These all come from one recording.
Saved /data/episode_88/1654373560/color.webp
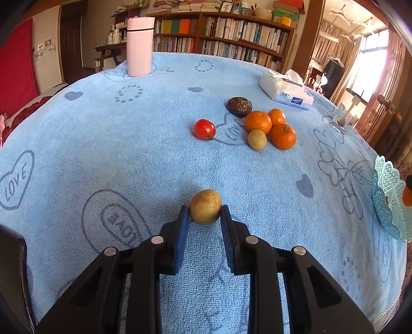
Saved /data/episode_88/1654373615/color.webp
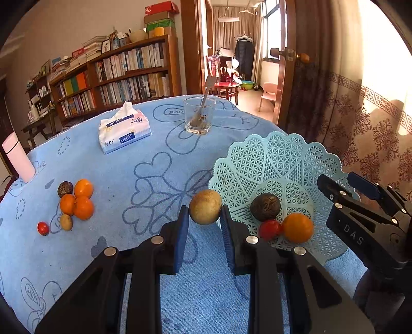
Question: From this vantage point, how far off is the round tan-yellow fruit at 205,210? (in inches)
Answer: 4.4 inches.

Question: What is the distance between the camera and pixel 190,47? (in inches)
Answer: 40.4 inches.

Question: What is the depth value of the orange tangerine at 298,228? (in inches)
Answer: 6.0 inches.

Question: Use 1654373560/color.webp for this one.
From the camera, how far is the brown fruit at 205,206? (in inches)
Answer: 4.4 inches.

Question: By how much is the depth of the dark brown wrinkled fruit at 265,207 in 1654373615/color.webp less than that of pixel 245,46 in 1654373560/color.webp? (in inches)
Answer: 30.4 inches.

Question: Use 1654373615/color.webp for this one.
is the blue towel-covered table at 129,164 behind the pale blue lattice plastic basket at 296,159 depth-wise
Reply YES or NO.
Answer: YES.

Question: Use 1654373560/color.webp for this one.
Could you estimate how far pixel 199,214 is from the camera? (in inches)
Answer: 4.4 inches.

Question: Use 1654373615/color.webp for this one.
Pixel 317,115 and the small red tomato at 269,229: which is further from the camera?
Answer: Pixel 317,115.

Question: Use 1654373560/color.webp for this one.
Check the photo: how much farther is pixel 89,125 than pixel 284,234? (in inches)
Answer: 1.4 inches.

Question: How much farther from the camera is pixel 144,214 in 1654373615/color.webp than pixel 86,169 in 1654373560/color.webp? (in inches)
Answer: 3.1 inches.

